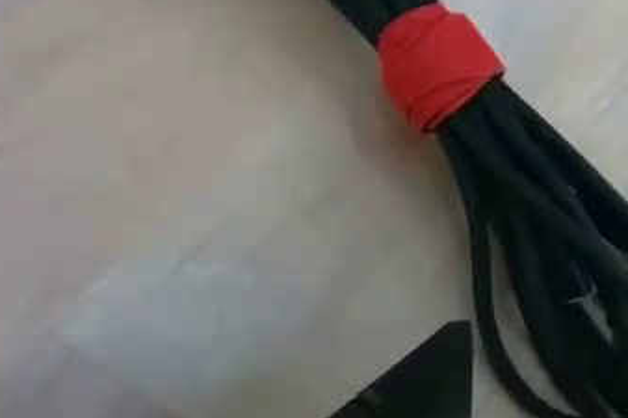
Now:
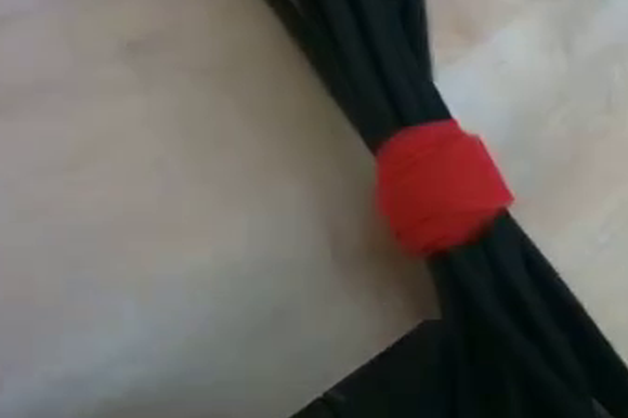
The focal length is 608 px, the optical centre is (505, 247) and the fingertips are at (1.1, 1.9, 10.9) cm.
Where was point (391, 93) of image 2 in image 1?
out of view
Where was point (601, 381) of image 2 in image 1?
[608, 228]
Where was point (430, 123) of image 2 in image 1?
[418, 8]
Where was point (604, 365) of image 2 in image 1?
[612, 213]
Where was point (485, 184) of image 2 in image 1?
[475, 55]
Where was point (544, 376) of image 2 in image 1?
[554, 220]
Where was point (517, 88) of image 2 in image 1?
out of view
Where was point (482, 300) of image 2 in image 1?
[486, 157]
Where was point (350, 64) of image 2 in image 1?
out of view
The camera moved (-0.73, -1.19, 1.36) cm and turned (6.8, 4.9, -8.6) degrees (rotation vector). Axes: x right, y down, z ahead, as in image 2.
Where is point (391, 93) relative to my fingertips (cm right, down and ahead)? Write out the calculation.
Match in image 1: out of view, so can't triangulate
Depth ≈ 10.4 cm
Right of the camera = (x − centre x) × depth / focal length = (391 − 505) × 10.4 / 608 = -2.0 cm
Down from the camera = (y − centre y) × depth / focal length = (93 − 247) × 10.4 / 608 = -2.6 cm
From the fingertips = (right, down, depth) − fingertips = (-2.0, -2.6, 10.4) − (1.1, 1.9, 10.9) = (-3.1, -4.5, -0.5) cm
Between the fingers? no
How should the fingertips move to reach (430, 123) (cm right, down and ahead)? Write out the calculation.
Match in image 1: (418, 8)
Lens distortion: small
Without the rotation = (418, 8) rotated by (-6.8, -4.9, 8.6) degrees = (400, 71)
Shift in y = 71 − 123 = -52 px
Pixels from centre = 71 − 247 = -176 px
Depth = (focal length × move down − pixels from centre × move ahead) / shift = (608 × (-1.19) − (-176) × 1.36) / (-52) = (-723.52 − (-239.36)) / (-52) = -484.16 / (-52) = 9.3 cm
Right of the camera = (x − centre x) × depth / focal length = (430 − 505) × 9.3 / 608 = -1.1 cm
Down from the camera = (y − centre y) × depth / focal length = (123 − 247) × 9.3 / 608 = -1.9 cm
From the fingertips = (right, down, depth) − fingertips = (-1.1, -1.9, 9.3) − (1.1, 1.9, 10.9) = (-2.2, -3.8, -1.6) cm
Between the fingers? no
